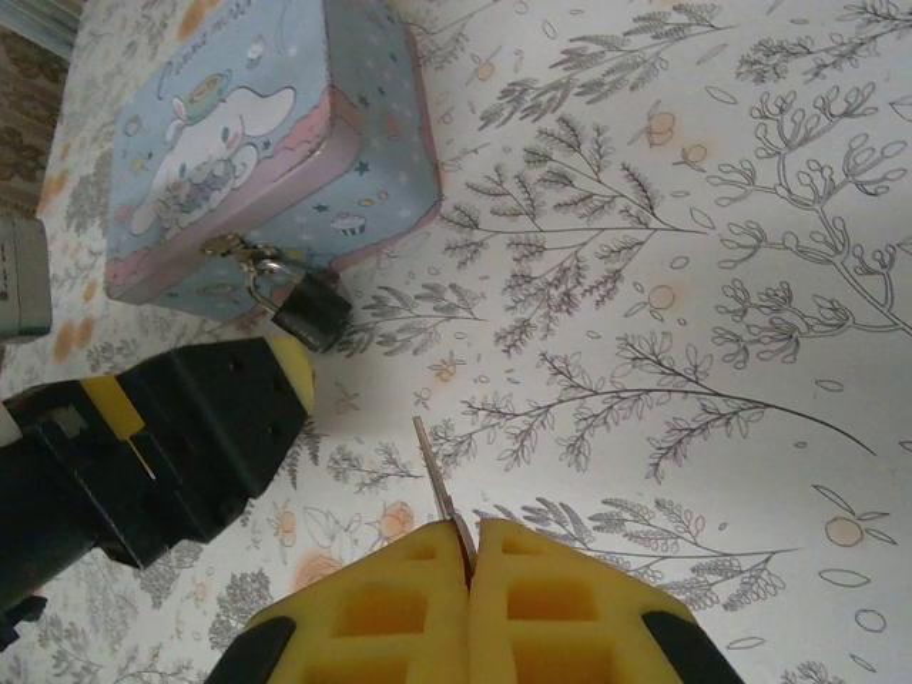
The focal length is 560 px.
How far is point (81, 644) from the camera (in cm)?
37.2
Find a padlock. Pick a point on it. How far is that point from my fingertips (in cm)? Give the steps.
Where the fingertips would meet: at (467, 553), depth ≈ 9.3 cm
Padlock: at (315, 312), depth ≈ 27.5 cm
Forward = object depth − fingertip depth = 27.5 − 9.3 = 18.2 cm
Right of the fingertips ≈ -7.3 cm
Down from the fingertips ≈ -5.0 cm
Straight-line distance = √(forward² + right² + down²) = √(18.2² + (-7.3)² + (-5.0)²) = 20.2 cm
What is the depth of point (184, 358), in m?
0.184
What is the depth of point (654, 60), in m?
0.220
